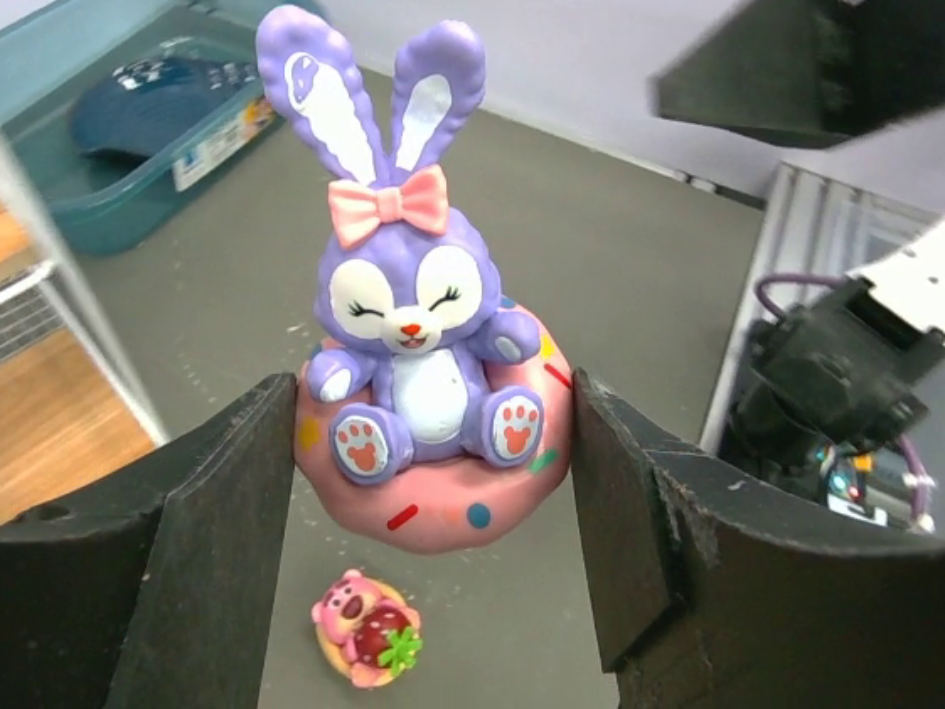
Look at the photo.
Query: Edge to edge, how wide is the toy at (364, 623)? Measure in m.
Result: 0.062 m.
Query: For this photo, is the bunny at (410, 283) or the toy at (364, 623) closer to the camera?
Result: The bunny.
